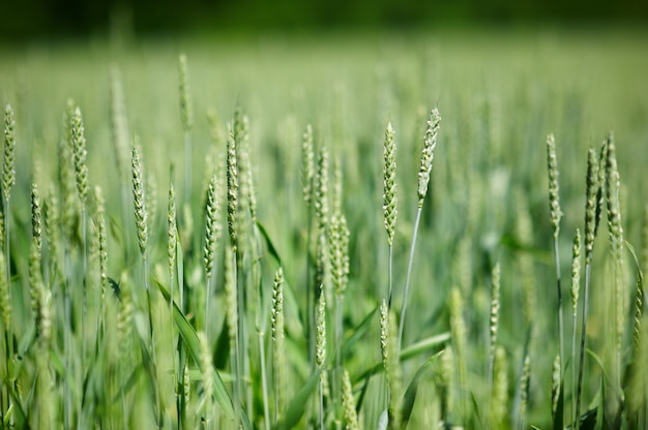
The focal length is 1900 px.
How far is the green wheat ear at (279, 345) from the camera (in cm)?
149.1
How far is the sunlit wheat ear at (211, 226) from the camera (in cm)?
147.8
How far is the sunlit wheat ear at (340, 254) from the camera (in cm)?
154.1
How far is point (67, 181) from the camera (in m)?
1.516
